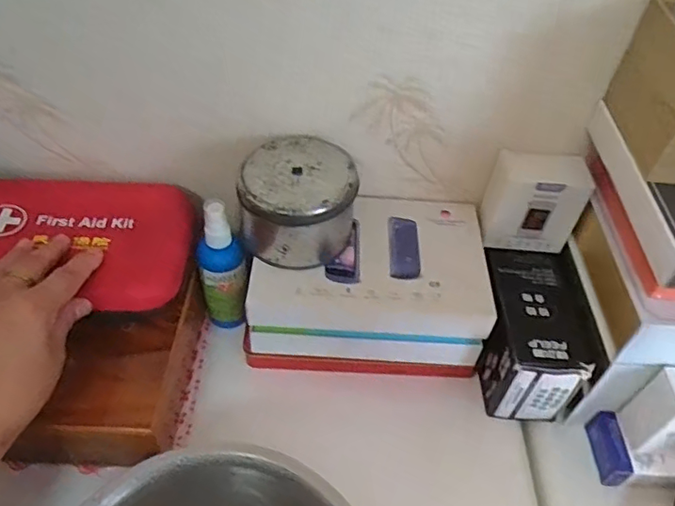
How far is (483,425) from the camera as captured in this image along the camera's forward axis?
1.781ft

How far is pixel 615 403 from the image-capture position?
0.456m

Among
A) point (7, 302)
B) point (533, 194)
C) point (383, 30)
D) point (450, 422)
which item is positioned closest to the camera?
point (7, 302)

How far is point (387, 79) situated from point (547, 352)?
0.242 metres

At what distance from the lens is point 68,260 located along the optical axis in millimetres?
403

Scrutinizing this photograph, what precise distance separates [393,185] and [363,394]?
0.210 meters

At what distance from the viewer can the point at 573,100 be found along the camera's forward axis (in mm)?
430

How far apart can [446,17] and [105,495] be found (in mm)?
392

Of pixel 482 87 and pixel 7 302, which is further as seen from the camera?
pixel 482 87

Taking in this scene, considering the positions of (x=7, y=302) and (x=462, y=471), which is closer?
(x=7, y=302)

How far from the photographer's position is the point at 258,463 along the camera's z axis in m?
0.372

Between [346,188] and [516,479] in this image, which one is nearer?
[346,188]

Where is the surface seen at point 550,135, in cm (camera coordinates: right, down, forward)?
(17.0, -9.4, 44.8)

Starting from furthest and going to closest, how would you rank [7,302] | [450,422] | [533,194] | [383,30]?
[450,422] → [533,194] → [383,30] → [7,302]

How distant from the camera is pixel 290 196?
0.406 m

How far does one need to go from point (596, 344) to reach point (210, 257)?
0.313 m

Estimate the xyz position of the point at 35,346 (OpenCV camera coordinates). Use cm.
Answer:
(-19.5, 6.0, 35.8)

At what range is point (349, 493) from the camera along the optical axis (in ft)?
1.471

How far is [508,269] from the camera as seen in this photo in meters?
0.484

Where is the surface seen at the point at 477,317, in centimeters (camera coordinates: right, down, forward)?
(10.9, 5.0, 43.5)

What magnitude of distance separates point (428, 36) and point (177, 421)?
1.176 ft

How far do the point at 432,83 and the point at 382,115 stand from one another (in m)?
0.046

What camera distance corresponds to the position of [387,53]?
41.4cm
